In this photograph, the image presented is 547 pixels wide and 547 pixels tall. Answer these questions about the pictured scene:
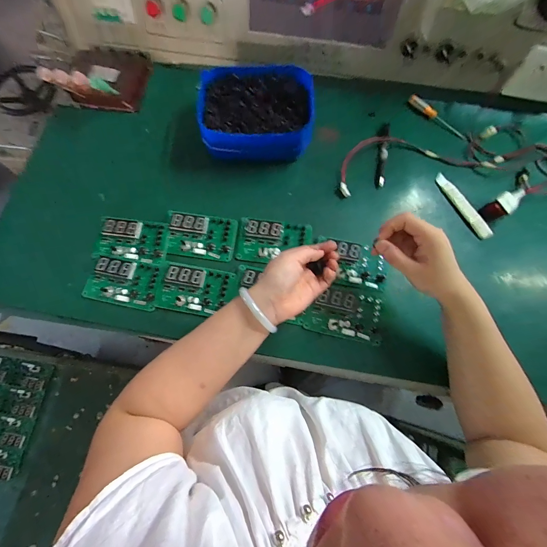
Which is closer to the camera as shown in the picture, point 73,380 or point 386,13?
point 386,13

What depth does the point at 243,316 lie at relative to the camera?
334mm

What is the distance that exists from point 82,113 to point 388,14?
0.588 m

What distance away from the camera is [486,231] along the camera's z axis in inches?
19.74

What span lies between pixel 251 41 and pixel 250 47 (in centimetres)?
1.0

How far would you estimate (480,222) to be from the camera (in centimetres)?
50.4

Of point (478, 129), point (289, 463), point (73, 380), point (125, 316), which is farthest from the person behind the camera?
point (73, 380)

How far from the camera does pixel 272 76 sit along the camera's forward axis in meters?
0.521

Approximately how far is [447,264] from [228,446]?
31.7 cm

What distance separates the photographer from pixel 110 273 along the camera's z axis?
454mm

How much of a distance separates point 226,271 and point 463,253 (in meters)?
0.424

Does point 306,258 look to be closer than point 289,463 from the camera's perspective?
No

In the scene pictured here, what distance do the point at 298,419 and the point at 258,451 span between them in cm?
7.2

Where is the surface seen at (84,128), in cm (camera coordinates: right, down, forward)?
(-37.6, -28.7, 55.4)

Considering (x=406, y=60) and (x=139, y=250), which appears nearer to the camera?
(x=139, y=250)

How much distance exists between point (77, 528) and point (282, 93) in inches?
24.01

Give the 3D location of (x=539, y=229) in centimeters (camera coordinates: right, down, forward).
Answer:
(44.4, -7.3, 50.3)

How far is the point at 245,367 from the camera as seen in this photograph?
2.103ft

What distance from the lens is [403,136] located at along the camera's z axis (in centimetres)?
63.5

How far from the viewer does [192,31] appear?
54.0 cm

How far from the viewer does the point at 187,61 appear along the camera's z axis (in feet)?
1.916

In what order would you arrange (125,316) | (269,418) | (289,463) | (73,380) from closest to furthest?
(289,463), (269,418), (125,316), (73,380)

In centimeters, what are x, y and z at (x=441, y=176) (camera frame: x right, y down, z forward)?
(30.1, -17.3, 53.4)
